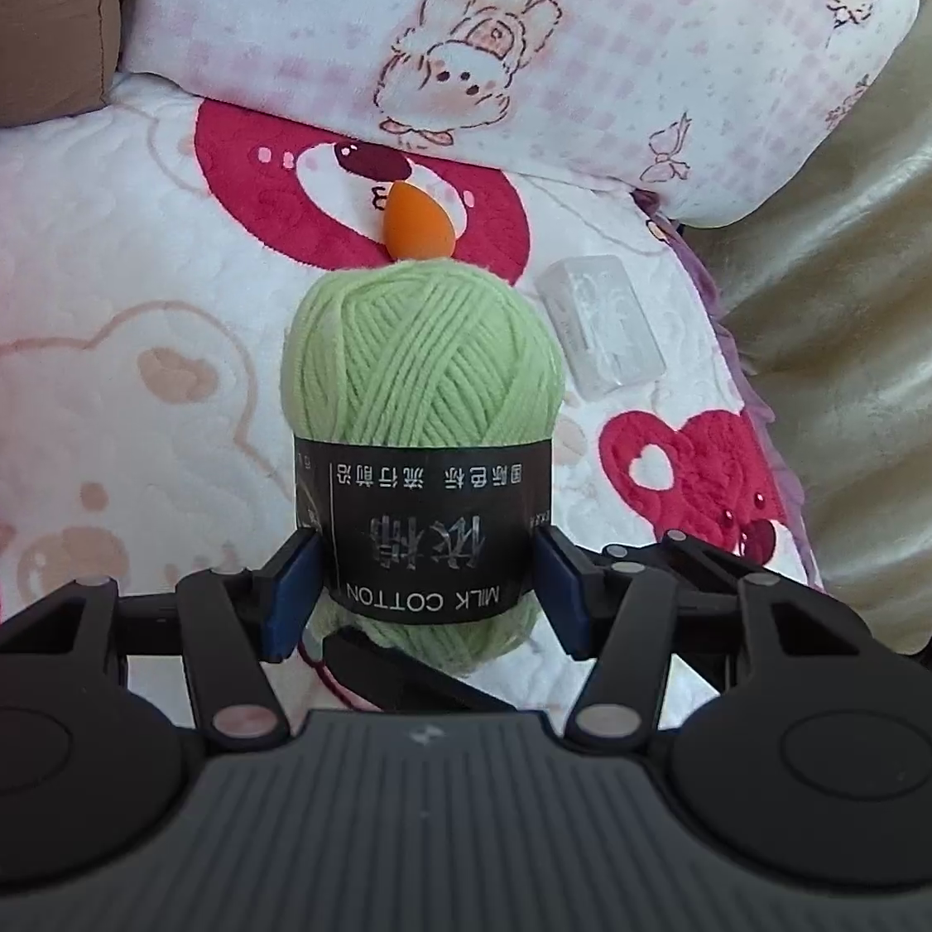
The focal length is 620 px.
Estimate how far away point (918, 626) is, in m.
0.55
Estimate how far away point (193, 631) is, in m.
0.08
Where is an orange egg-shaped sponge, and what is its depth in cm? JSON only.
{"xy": [419, 233], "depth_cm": 33.0}
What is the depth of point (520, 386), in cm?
14.1
